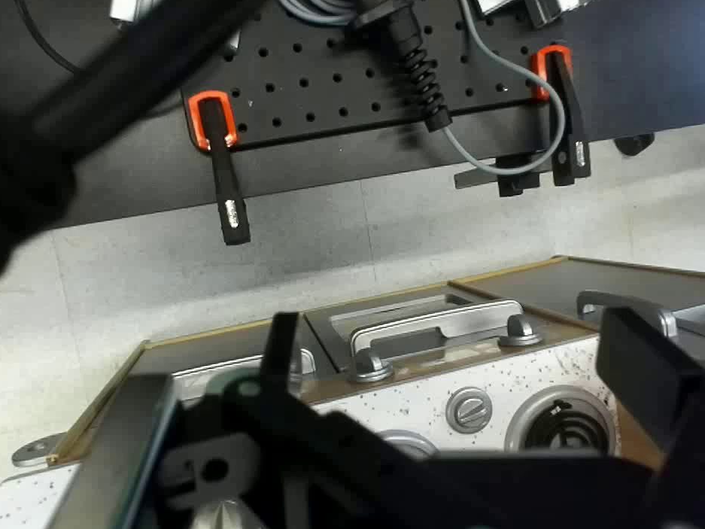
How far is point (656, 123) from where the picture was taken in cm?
61 cm

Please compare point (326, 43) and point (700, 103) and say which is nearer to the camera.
point (326, 43)

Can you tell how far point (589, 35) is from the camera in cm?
59 cm

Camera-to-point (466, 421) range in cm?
60 cm

